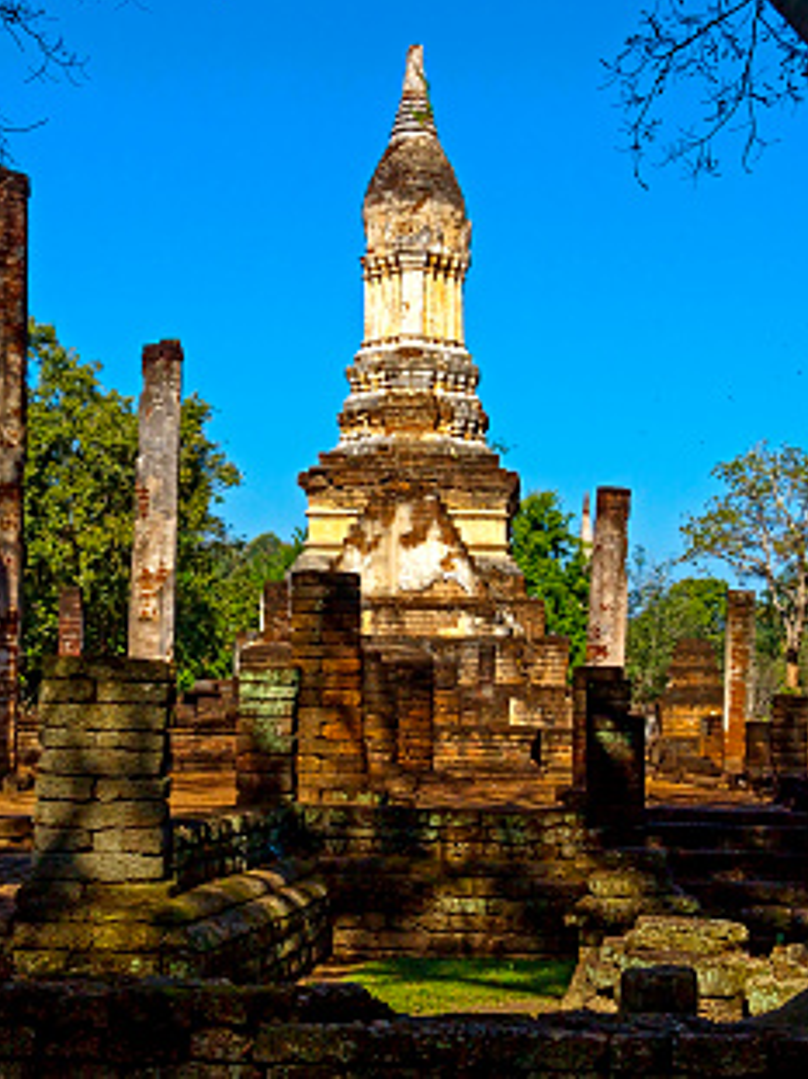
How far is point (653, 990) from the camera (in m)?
6.637
